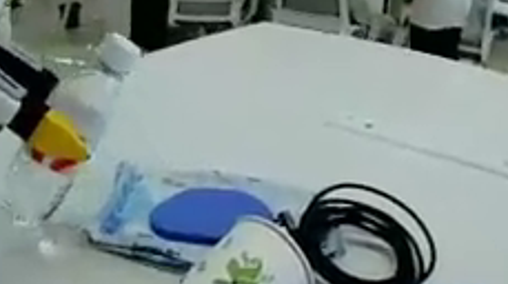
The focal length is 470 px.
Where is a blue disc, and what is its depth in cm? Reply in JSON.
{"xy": [200, 216], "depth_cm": 40.0}
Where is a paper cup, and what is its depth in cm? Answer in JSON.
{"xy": [254, 278], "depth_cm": 27.4}
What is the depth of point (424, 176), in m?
0.53
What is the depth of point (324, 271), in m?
0.35
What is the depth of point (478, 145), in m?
0.63
